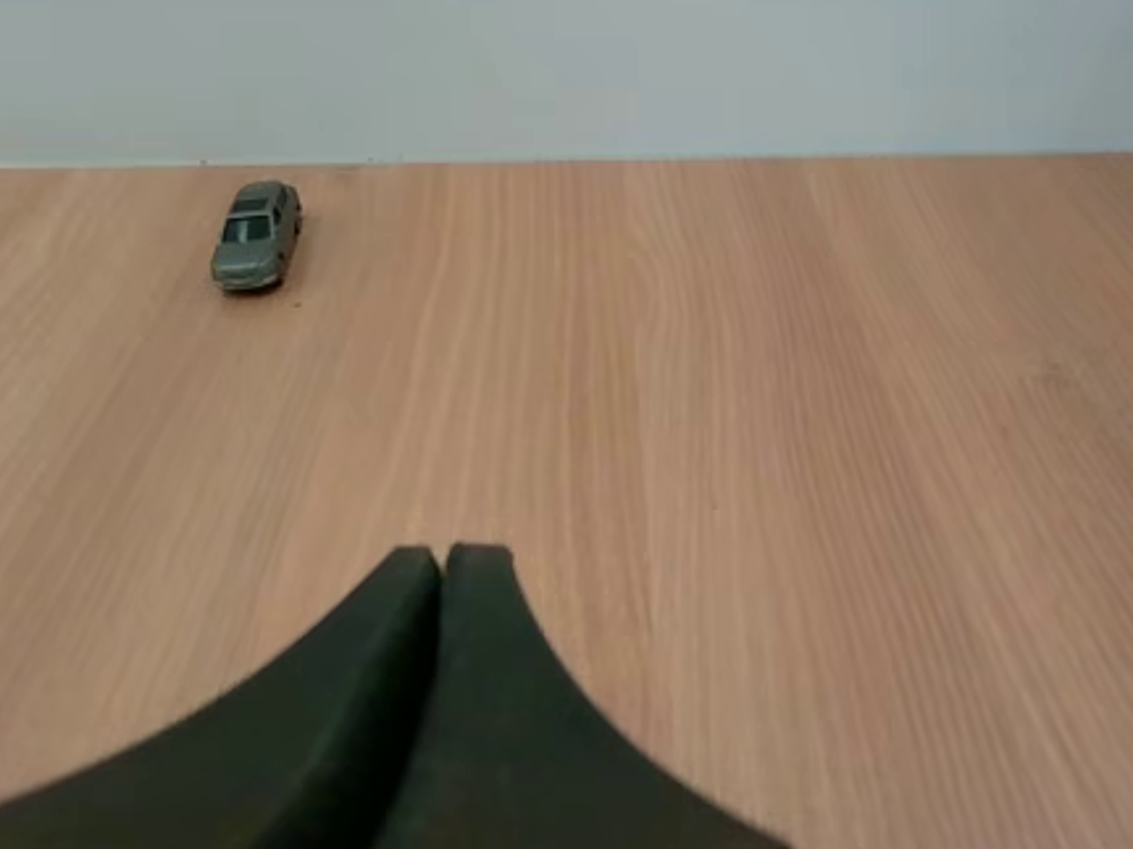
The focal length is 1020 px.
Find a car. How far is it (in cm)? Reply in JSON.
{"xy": [266, 219], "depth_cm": 40.7}
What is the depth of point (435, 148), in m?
0.489
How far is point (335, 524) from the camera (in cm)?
29.9
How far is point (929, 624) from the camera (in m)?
0.265
